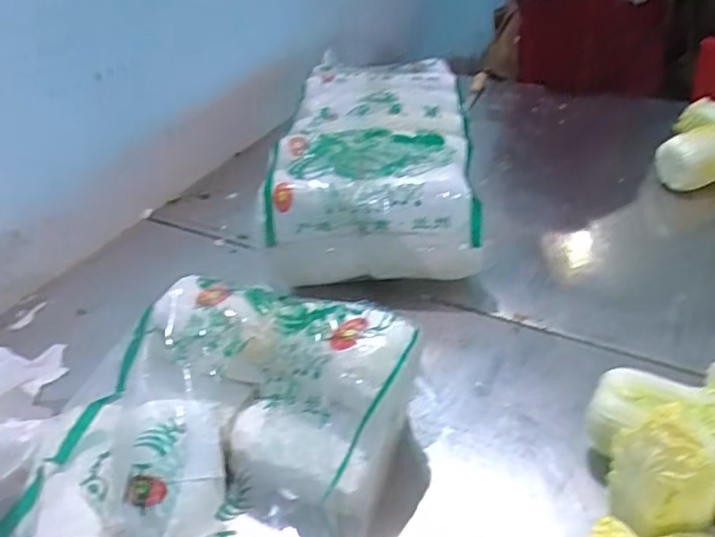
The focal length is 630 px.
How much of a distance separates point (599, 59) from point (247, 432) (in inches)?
43.28

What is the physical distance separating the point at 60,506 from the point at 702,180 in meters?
1.067

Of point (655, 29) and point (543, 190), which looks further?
point (655, 29)

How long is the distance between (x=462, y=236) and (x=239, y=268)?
1.360 feet

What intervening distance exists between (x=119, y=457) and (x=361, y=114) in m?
0.638

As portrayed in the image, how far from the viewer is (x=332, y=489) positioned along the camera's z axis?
23.22 inches

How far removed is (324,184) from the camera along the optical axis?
2.987 feet

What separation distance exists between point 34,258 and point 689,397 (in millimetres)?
988

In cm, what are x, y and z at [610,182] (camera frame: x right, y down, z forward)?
(45.3, -15.3, 111.9)

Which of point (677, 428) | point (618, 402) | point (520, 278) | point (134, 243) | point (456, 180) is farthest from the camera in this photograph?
point (134, 243)

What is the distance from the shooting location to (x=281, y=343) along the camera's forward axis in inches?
26.79

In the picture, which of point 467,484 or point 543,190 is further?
point 543,190

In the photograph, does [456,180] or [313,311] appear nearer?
[313,311]

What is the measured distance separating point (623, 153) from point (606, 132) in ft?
0.278

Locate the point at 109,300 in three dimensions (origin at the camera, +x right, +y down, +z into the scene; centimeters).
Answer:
(-42.3, 5.4, 107.1)

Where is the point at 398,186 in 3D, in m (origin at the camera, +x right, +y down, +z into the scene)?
(0.057, -0.112, 0.862)

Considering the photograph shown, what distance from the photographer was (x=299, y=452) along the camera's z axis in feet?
2.092

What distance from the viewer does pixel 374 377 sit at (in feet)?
2.016

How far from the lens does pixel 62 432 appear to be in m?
0.697

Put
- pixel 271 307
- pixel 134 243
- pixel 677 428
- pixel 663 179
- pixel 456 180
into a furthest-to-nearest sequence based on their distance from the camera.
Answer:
pixel 134 243, pixel 663 179, pixel 456 180, pixel 271 307, pixel 677 428

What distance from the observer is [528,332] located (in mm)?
872

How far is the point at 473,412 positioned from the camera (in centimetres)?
77.2

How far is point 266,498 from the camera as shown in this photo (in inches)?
23.38
